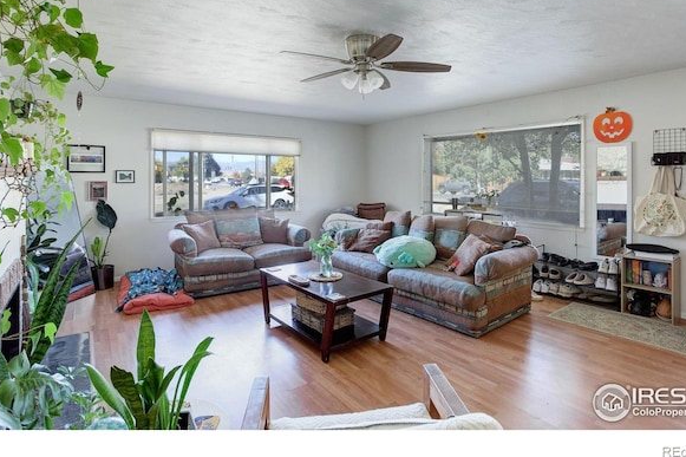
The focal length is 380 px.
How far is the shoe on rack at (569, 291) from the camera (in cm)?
414.5
